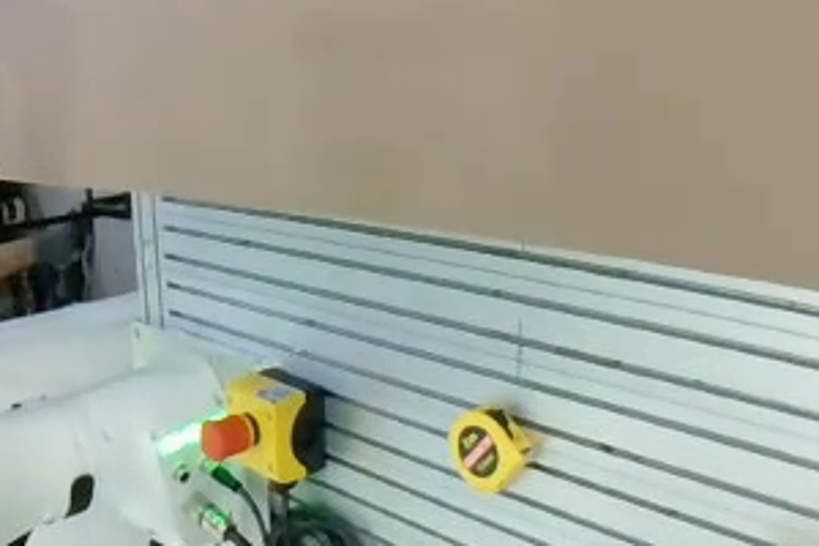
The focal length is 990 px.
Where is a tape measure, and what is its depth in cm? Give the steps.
Position in the image: (490, 443)
Endpoints: (459, 419), (517, 477)
Apparent size = sqrt((517 - 459)^2 + (477 - 419)^2) = 82 px
Real size ≈ 6.1 cm
Distance = focal length * real size / apparent size = 990 * 6.1 / 82 = 73.6 cm
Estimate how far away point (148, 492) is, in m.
0.918
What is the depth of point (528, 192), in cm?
48.0
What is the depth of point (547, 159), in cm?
46.6
